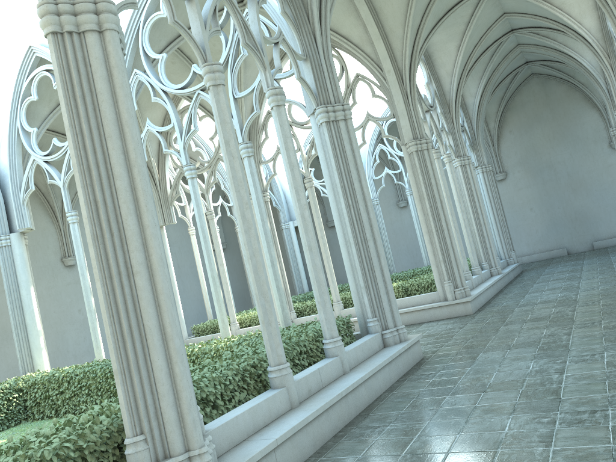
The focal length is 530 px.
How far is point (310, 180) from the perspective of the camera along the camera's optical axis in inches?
540

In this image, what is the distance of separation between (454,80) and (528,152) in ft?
28.8

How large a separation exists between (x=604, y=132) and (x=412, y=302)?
564 inches

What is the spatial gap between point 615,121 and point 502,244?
17.5ft

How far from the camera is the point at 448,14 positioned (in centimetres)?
1312

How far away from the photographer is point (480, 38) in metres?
16.0

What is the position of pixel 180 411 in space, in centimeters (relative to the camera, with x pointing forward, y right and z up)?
(390, -93, -132)

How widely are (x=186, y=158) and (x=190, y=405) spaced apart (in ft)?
21.2

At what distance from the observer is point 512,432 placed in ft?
14.4

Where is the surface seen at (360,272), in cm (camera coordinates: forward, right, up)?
(786, 78, -61)

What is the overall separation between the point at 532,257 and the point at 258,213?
17.5m

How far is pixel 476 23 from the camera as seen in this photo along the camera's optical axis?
15008mm

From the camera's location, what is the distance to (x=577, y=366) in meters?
5.81

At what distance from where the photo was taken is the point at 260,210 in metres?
8.99

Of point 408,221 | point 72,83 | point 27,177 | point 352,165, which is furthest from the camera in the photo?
point 408,221

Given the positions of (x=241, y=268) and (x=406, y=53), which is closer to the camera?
(x=406, y=53)

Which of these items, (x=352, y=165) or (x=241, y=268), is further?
(x=241, y=268)

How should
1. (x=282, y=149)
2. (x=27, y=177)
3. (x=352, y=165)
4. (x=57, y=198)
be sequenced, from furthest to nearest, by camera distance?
(x=57, y=198)
(x=27, y=177)
(x=352, y=165)
(x=282, y=149)

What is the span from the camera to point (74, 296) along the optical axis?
18162 millimetres

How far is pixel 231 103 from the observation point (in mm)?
9106

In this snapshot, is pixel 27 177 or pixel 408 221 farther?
pixel 408 221

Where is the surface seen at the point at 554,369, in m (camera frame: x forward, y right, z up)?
(5.92, 2.74, -1.53)

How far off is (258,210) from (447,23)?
30.4 ft
